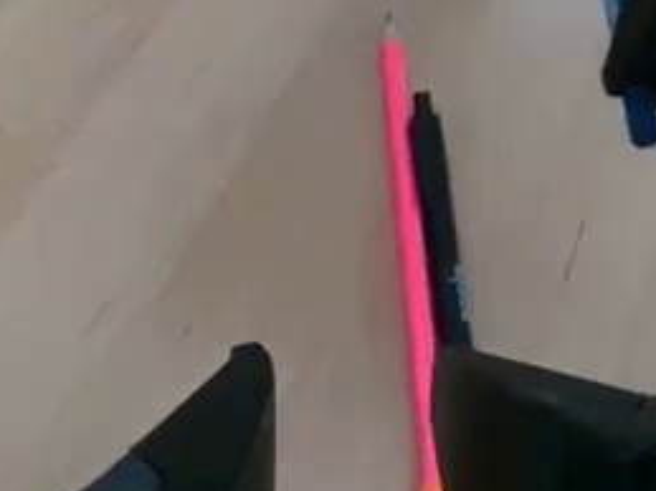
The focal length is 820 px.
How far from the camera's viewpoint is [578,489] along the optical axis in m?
0.072

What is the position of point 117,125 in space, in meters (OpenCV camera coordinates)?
(-0.065, -0.037, 0.256)

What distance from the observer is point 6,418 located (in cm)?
21.5

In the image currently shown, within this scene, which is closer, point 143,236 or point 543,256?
point 143,236

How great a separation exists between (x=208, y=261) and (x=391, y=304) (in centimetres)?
5.9

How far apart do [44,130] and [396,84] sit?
0.392 feet

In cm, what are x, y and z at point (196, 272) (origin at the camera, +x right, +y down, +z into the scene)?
(-3.9, 0.8, 24.7)

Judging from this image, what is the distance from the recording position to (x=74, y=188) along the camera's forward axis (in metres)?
0.244

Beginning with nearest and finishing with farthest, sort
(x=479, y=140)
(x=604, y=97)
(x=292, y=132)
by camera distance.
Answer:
(x=292, y=132) < (x=479, y=140) < (x=604, y=97)

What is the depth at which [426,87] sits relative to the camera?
298 mm

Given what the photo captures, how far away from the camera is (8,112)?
246mm

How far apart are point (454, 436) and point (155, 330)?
150 mm

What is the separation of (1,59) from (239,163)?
80 millimetres

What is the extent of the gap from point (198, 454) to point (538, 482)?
0.032 meters

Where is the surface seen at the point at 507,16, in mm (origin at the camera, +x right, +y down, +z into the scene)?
(68, -87, 324)

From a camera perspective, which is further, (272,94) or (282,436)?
(272,94)

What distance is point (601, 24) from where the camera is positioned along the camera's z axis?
337 mm

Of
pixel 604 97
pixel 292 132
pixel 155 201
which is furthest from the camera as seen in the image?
pixel 604 97

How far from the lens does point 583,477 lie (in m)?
0.072

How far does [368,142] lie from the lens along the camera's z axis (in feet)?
0.927

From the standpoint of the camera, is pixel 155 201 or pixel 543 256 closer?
pixel 155 201

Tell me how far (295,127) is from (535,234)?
9.0 cm

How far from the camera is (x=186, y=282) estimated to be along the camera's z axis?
244 millimetres
